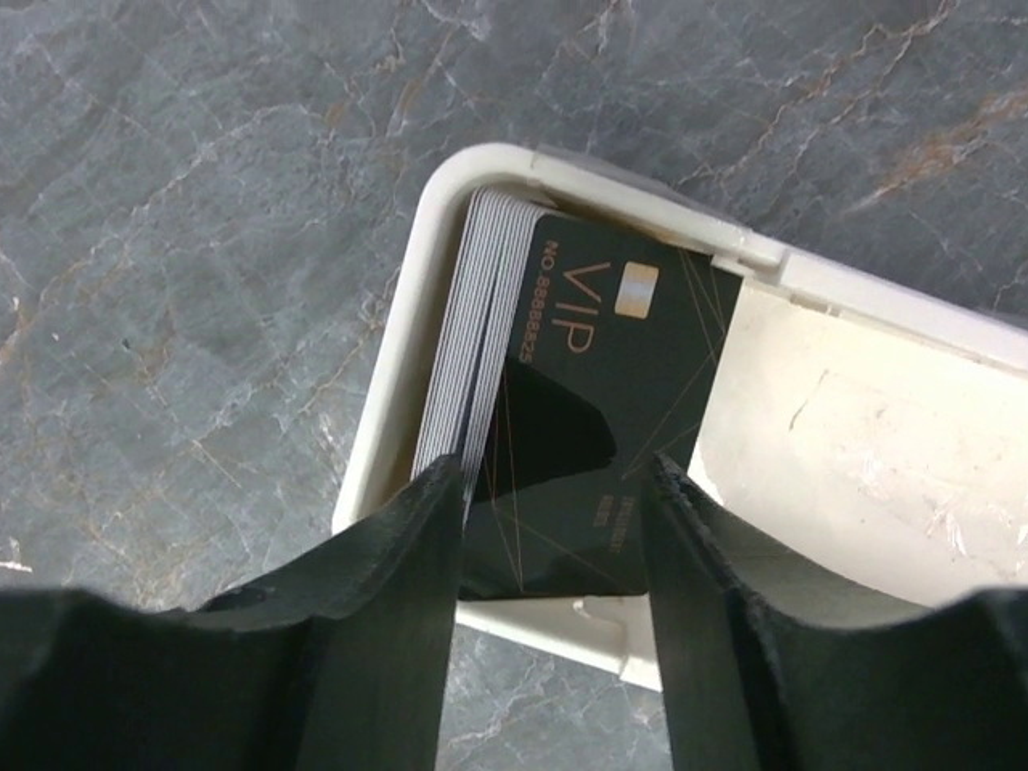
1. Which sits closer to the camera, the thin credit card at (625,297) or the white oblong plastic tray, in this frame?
the thin credit card
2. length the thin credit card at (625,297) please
81 millimetres
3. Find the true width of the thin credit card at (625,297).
46 millimetres
